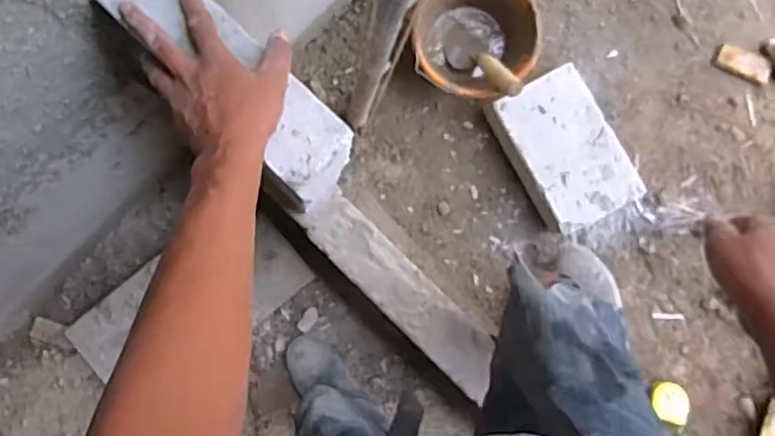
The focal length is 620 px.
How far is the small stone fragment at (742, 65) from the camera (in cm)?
136.6
